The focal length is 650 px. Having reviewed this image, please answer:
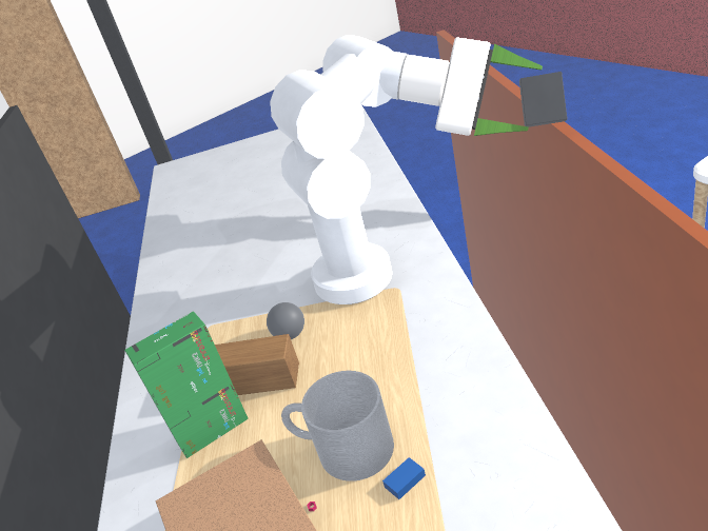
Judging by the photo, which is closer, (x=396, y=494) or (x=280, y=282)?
(x=396, y=494)

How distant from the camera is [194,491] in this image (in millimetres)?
718

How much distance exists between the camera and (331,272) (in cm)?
102.1

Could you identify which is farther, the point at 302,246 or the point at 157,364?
the point at 302,246

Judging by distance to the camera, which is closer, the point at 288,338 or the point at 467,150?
the point at 288,338

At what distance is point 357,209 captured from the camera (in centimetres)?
97.3

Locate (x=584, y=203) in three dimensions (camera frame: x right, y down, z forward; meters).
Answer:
(0.367, -0.098, 1.060)

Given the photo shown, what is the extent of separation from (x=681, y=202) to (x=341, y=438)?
1948 mm

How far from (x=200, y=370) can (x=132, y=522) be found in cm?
19.6

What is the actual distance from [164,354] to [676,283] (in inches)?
25.40

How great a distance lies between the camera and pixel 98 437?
1.430 metres

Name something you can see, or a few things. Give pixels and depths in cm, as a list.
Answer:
- ball (286,319): 94.1 cm
- mug (343,410): 80.7 cm
- block (260,364): 86.5 cm
- box (543,99): 104.2 cm

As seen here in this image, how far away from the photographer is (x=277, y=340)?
88.9cm

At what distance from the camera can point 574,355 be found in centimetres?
132.2

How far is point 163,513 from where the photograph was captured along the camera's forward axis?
2.305 ft

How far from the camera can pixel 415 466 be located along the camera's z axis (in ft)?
2.406

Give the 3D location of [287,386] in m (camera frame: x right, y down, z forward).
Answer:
(-0.092, 0.165, 0.888)

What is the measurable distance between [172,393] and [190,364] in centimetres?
4.2
